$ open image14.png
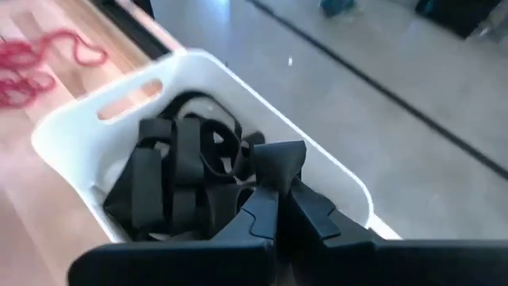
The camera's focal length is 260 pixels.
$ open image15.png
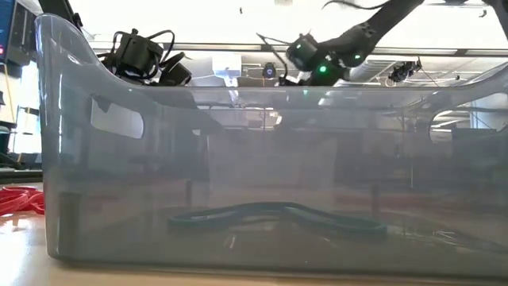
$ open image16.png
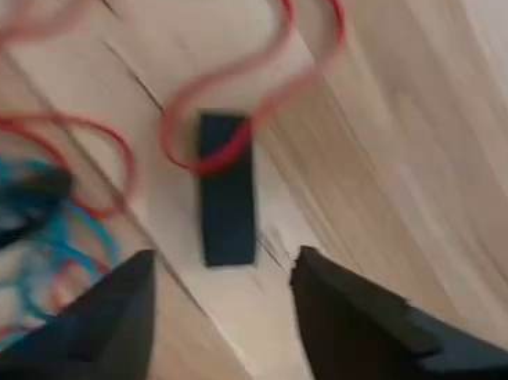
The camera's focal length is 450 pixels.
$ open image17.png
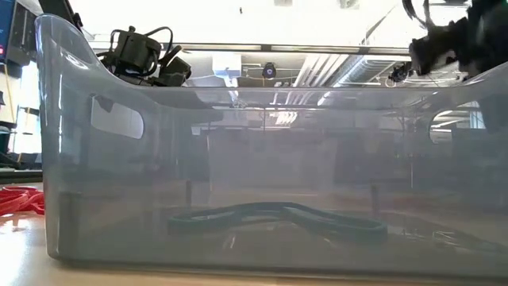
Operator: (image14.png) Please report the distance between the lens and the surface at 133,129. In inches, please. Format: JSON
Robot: {"answer_in": 8.8}
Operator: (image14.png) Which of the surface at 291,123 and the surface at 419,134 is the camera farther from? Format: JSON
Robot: {"answer": "surface at 419,134"}
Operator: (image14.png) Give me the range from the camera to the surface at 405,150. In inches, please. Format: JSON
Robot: {"answer_in": 54.2}
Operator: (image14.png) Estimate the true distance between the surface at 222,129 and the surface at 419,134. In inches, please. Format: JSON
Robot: {"answer_in": 61.3}
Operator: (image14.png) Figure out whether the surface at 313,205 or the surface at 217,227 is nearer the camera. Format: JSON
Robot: {"answer": "surface at 313,205"}
